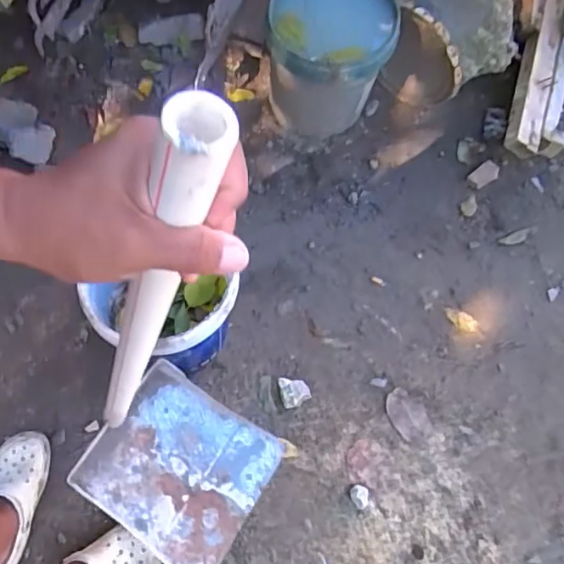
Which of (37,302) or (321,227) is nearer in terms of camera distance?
(37,302)

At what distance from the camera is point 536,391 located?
4.198 feet

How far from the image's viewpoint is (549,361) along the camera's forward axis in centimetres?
131.6

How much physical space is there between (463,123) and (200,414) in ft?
3.496

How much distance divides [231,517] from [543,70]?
131.5 centimetres

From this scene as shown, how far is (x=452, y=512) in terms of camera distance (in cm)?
116.9

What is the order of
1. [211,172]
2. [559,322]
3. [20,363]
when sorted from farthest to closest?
[559,322], [20,363], [211,172]

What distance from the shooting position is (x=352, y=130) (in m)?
1.511

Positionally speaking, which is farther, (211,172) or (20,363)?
(20,363)

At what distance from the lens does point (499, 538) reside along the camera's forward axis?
3.785 feet

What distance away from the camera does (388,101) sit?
1.628 m

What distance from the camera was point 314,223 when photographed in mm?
1411

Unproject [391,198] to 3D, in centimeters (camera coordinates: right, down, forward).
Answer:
(27.8, -21.5, 147.4)

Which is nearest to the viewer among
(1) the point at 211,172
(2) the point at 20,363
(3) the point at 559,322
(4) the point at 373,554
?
(1) the point at 211,172

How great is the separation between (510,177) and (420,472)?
0.799 meters

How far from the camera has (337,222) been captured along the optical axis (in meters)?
1.418

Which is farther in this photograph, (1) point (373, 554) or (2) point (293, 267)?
(2) point (293, 267)

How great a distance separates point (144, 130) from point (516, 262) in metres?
1.327

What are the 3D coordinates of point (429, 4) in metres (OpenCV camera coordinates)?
(0.353, -0.672, 1.402)

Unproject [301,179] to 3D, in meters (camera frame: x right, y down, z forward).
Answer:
(0.046, -0.264, 1.452)

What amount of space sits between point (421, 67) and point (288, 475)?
1.087m

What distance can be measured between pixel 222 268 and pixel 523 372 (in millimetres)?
1183

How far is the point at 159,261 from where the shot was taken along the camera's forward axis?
27.7 centimetres
